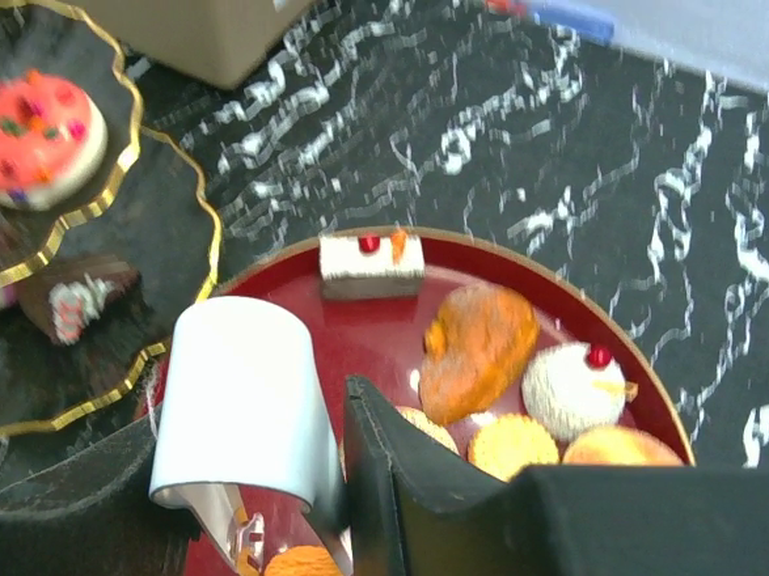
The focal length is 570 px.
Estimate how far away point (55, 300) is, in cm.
34.3
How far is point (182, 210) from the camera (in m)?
0.387
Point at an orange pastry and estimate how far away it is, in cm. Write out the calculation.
Location: (481, 334)
Edge pixels: (435, 422), (508, 289)
Apparent span = √((508 − 435)² + (422 − 289)²) = 152 px
True span ≈ 9.4 cm
Distance = focal length × true span / apparent span = 570 × 9.4 / 152 = 35.2 cm
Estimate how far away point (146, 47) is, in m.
0.490
